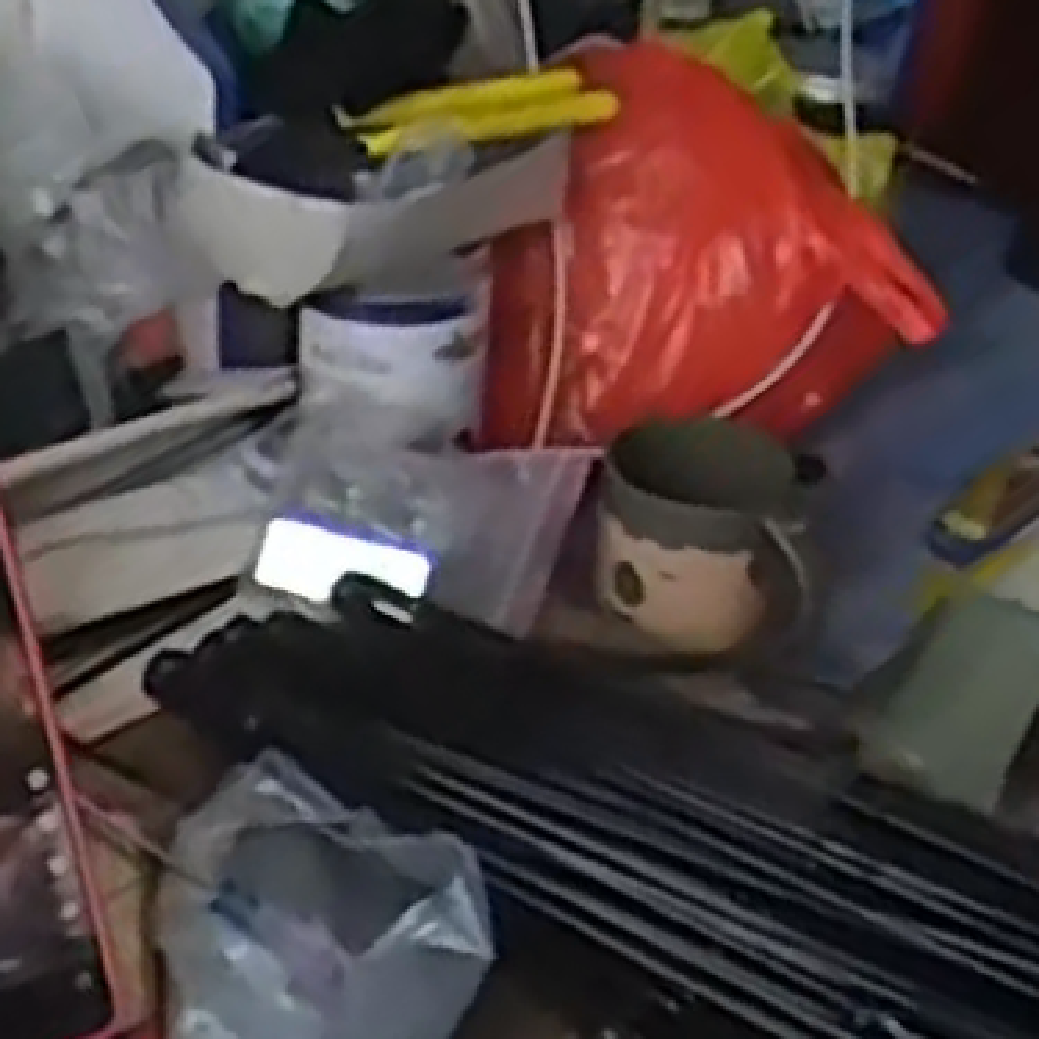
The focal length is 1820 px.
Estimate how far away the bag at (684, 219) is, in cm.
92.6
